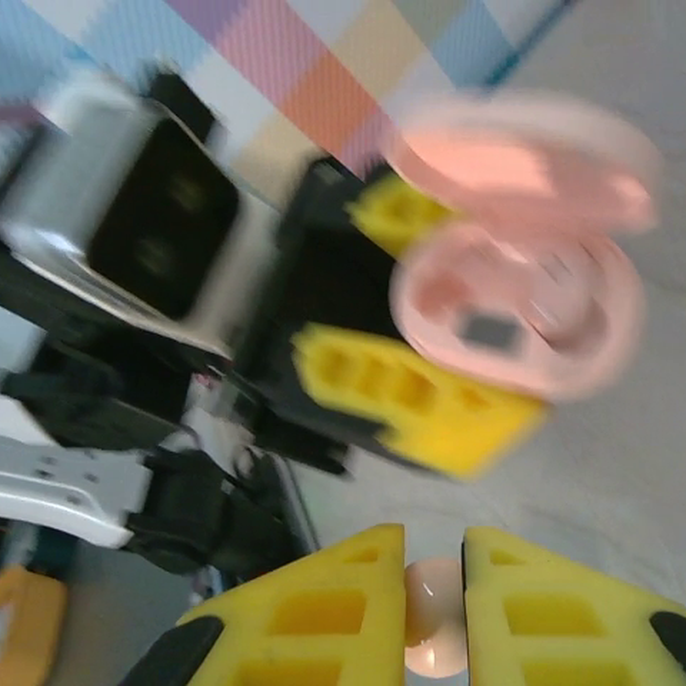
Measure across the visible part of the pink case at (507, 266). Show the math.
Real span ≈ 6.0 cm
Edge pixels: (493, 383), (530, 94)
Span in pixels = √((530 − 493)² + (383 − 94)²) = 291 px
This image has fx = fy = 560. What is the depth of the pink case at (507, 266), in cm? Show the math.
Distance = focal length × real span / span in pixels = 560 × 6.0 / 291 = 11.5 cm
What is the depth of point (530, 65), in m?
0.655
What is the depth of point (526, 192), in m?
0.119
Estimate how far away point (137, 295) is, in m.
0.129
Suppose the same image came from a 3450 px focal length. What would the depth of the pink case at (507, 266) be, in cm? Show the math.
Distance = focal length × real span / span in pixels = 3450 × 6.0 / 291 = 71.1 cm
